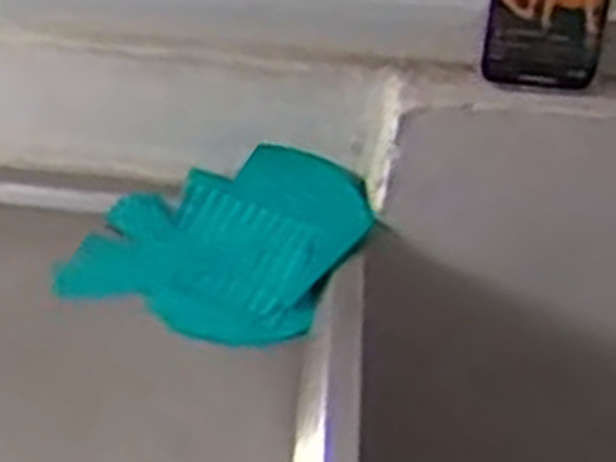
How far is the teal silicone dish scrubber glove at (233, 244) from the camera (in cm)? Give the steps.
Edge pixels: (77, 246), (361, 244)
Real size ≈ 18.6 cm
Apparent size = √((361 - 77)² + (246 - 244)²) = 284 px
Focal length ≈ 1290 px
Depth = focal length × real size / apparent size = 1290 × 18.6 / 284 = 84.5 cm
